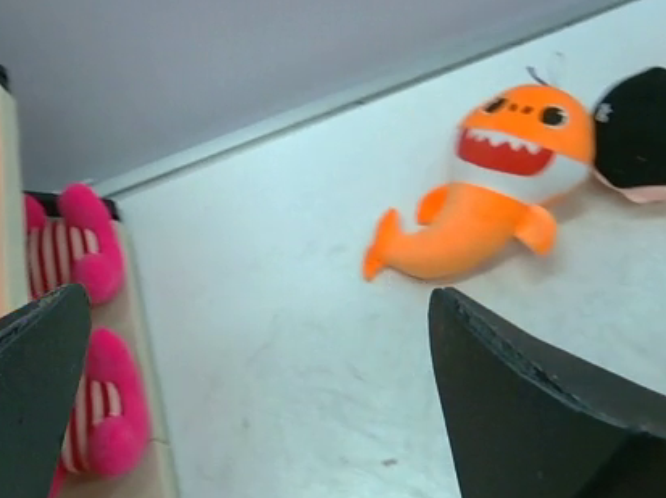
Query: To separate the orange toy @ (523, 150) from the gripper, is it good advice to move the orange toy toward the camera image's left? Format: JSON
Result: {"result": "no"}
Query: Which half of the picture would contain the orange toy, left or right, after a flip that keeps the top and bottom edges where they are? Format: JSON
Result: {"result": "left"}
